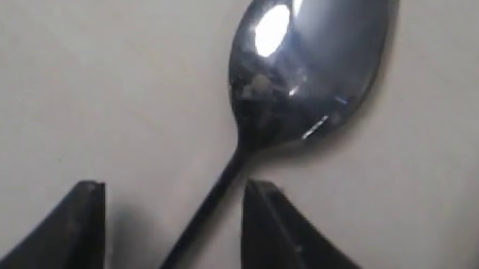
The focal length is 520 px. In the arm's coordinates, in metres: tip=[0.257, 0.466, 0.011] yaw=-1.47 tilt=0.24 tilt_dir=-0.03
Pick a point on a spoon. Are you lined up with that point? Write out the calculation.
Spoon: at (309, 45)
Going straight down, the gripper lands at: (174, 201)
Offset right in the picture ≈ 0.031 m
Offset up in the picture ≈ 0.041 m
Picture right, in the arm's axes = (cos(yaw), sin(yaw)) = (cos(-1.47), sin(-1.47)) = (0.101, -0.995)
Picture up, in the arm's axes = (-sin(yaw), cos(yaw)) = (0.995, 0.101)
Move = offset right × picture right + offset up × picture up = 0.031 × (0.101, -0.995) + 0.041 × (0.995, 0.101) = (0.044, -0.027) m
New position = tip + move = (0.257, 0.466) + (0.044, -0.027) = (0.301, 0.439) m
Length of the move = √(0.044² + (-0.027)²) = 0.052 m
Lined up (within 0.02 m)? 0.052 ≥ 0.02, so no
